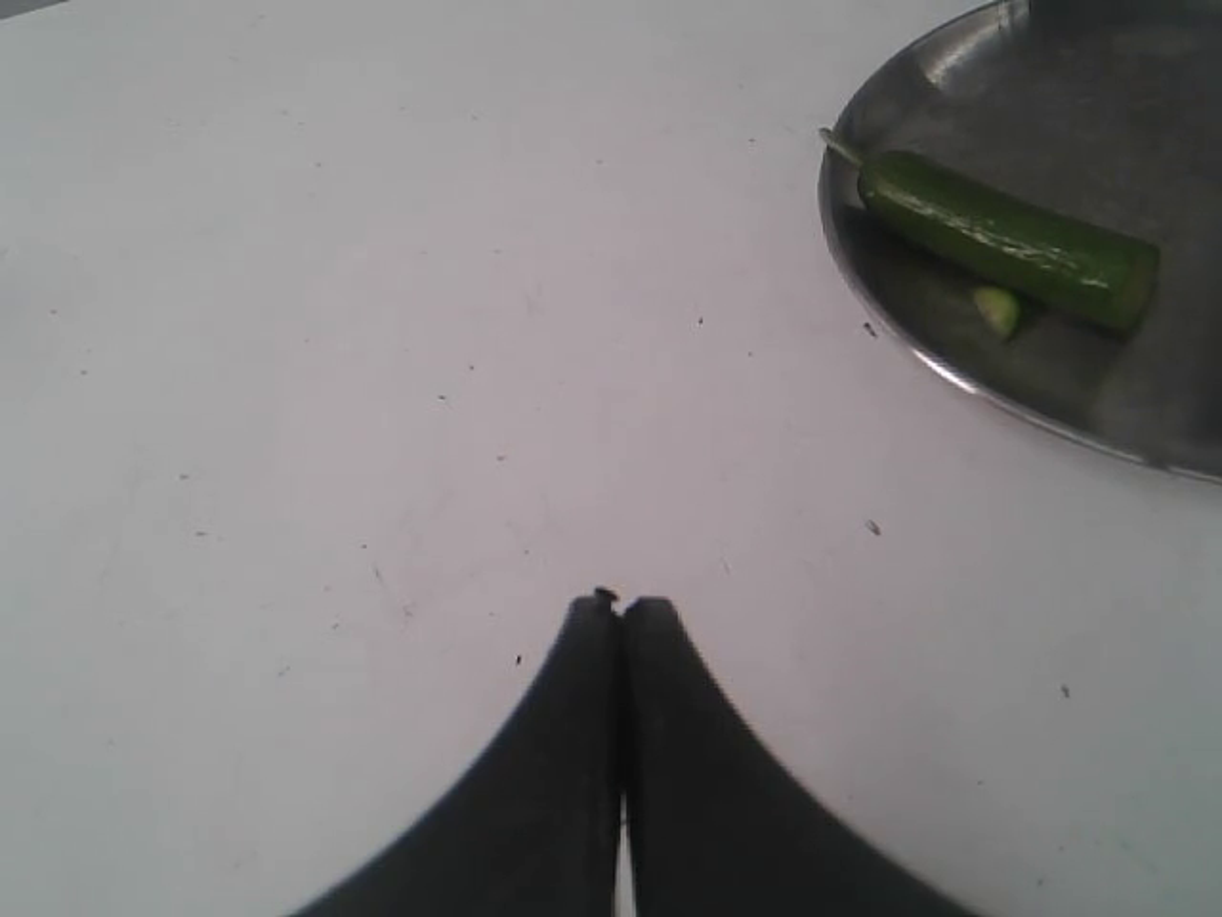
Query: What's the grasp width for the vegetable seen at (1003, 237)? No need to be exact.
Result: 25 mm.
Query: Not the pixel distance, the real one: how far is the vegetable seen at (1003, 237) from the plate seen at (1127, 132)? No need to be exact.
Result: 103 mm.
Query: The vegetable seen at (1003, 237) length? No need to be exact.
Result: 95 mm.
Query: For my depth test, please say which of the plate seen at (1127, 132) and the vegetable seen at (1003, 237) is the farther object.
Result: The plate.
